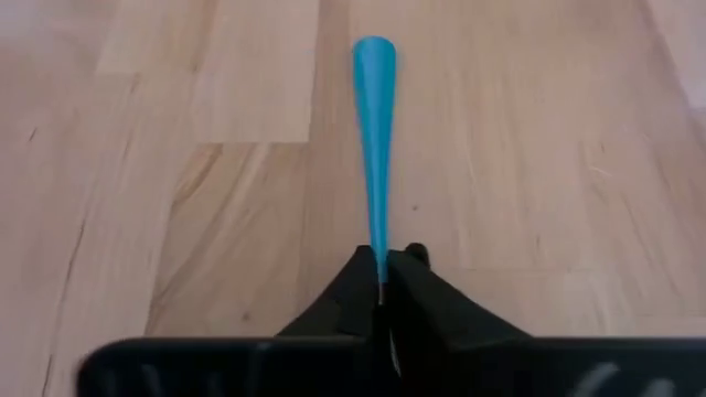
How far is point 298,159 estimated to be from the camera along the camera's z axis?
0.347 feet

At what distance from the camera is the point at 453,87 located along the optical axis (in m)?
0.114

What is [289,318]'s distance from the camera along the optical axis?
0.310 ft

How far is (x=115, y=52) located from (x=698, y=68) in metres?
0.200

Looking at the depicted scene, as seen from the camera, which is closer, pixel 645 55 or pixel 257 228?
pixel 257 228

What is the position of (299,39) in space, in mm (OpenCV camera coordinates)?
(-18, -55, 122)

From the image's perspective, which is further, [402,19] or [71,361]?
[402,19]

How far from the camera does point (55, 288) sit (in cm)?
9.9

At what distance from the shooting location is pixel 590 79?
11.8 cm

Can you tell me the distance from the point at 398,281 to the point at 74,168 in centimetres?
10.6

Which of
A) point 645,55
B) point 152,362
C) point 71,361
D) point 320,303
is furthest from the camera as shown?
point 645,55

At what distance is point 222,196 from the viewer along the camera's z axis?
0.105 m

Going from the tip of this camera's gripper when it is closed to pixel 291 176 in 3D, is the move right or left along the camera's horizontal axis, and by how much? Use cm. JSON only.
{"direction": "left", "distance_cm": 2.8}

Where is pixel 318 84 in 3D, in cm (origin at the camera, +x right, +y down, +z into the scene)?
(-1.0, -3.8, 11.5)

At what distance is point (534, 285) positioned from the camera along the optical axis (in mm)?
92

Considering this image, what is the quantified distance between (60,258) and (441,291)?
106 mm

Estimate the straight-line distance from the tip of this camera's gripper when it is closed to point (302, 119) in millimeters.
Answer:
50

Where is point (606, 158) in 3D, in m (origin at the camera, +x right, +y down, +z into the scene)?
(0.075, -0.012, 0.104)

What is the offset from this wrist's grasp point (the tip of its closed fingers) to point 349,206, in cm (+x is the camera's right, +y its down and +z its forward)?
(-1.1, -1.7, -0.9)

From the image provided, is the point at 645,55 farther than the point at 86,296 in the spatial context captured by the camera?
Yes

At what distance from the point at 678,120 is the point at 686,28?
40mm

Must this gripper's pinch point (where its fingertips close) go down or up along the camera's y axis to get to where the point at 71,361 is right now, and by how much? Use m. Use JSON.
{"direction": "down", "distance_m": 0.023}

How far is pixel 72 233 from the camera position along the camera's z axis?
0.341 feet

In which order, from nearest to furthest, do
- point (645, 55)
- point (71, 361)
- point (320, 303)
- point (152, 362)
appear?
point (152, 362)
point (320, 303)
point (71, 361)
point (645, 55)

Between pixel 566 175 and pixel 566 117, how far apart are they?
20 millimetres

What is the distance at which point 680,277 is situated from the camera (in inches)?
3.62

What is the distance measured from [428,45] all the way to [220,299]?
0.106 meters
